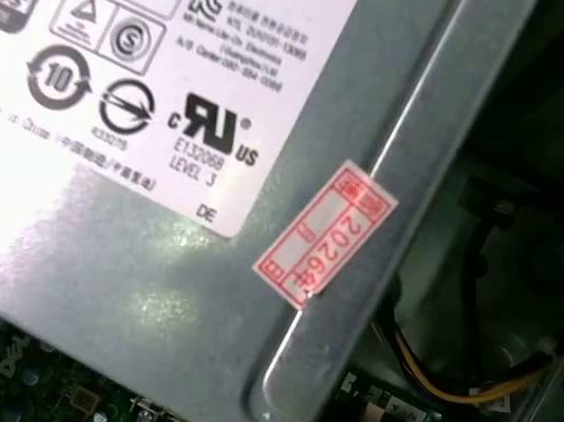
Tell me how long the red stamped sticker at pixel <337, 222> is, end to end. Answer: 0.015 metres.
